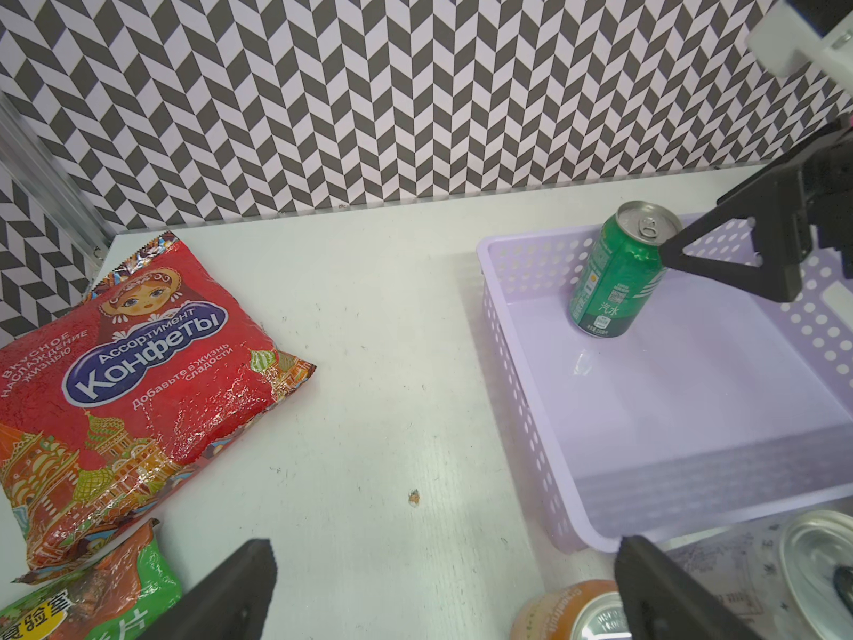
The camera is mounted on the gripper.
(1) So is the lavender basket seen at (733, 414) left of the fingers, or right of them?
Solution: Right.
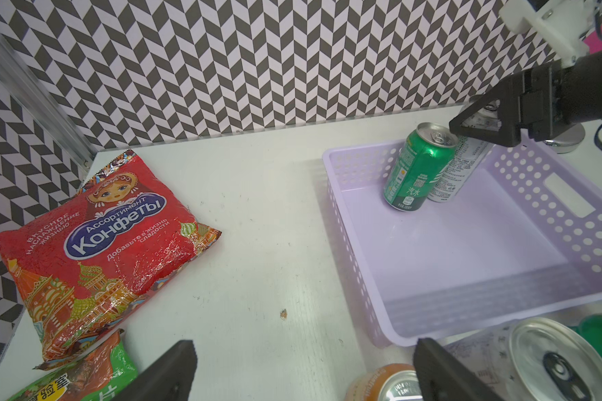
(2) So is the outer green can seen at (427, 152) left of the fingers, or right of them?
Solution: Right.
